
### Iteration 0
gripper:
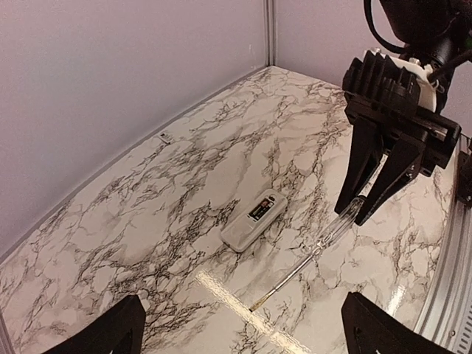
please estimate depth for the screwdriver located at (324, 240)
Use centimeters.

The depth is 18.5 cm.


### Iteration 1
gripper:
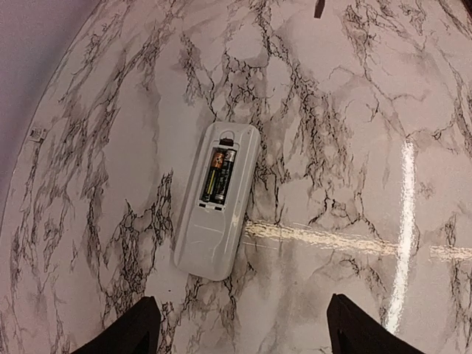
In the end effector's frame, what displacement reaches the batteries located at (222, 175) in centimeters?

About 1.6 cm to the left, 1.0 cm up and 12.1 cm forward.

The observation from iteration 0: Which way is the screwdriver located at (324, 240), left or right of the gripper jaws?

From what I can see, right.

